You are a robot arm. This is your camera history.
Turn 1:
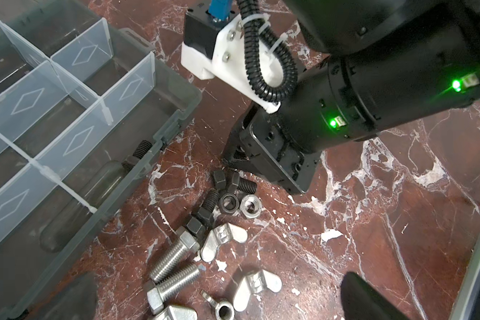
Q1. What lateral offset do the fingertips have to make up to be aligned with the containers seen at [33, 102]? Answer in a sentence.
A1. The left/right displacement of the containers seen at [33, 102] relative to the tool tip is 18.4 centimetres left.

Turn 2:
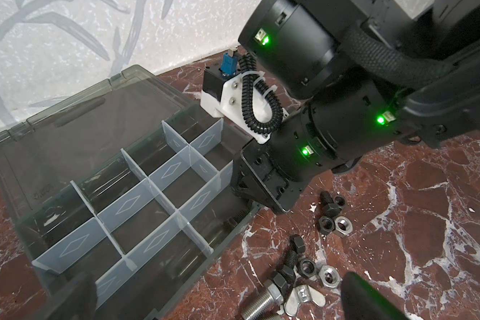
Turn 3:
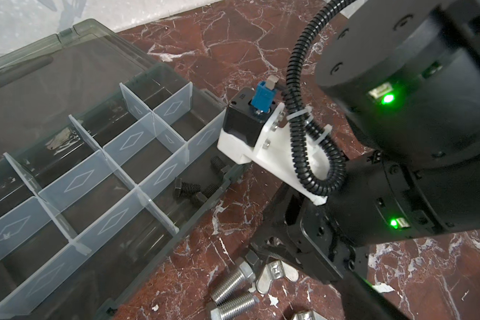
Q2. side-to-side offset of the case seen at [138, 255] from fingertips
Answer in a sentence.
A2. Measured left/right from the fingertips, the case seen at [138, 255] sits 9.1 centimetres left.

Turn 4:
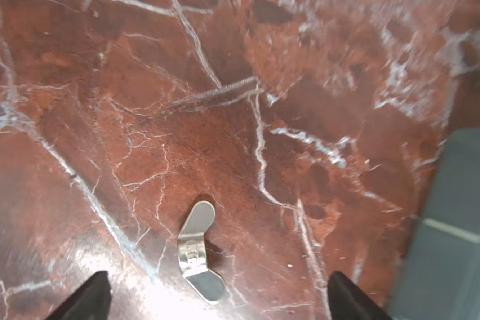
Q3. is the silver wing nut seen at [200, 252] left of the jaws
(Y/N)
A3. Y.

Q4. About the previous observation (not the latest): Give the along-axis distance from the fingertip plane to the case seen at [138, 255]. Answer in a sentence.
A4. The forward offset of the case seen at [138, 255] from the gripper's fingertips along the gripper's pointing direction is 13.5 centimetres.

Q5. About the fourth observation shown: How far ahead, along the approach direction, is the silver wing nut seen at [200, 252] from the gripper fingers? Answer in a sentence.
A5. Looking down the gripper's axis, the fingertips are behind the silver wing nut seen at [200, 252] by 4.3 centimetres.

